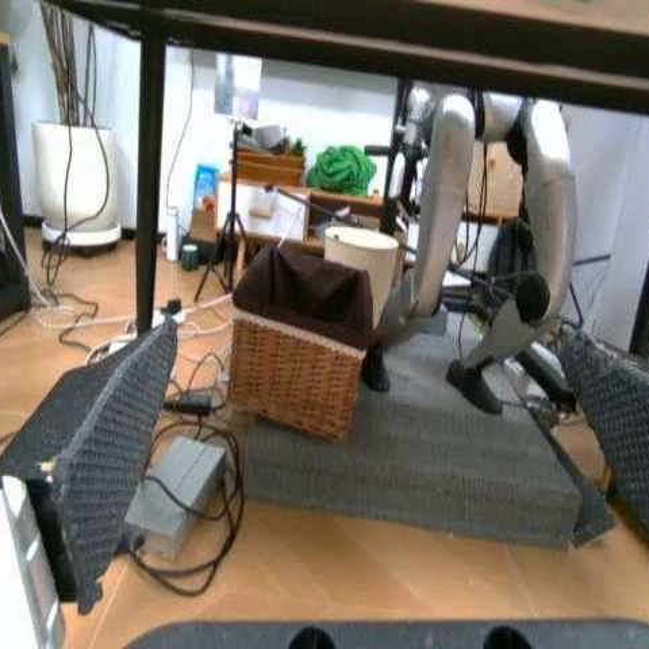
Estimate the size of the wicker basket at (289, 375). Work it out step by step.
Real size ≈ 29.1 cm
Edge pixels: (231, 357), (355, 397)
Size in the image = √((355 - 231)² + (397 - 357)²) = 130 px
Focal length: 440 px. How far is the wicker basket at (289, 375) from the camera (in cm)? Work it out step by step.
Distance = focal length · real size / size in the image = 440 · 29.1 / 130 = 98.5 cm
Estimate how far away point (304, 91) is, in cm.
247.2
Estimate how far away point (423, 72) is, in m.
0.883
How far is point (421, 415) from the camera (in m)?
1.170
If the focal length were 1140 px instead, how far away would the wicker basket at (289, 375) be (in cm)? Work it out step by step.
Distance = focal length · real size / size in the image = 1140 · 29.1 / 130 = 255.2 cm
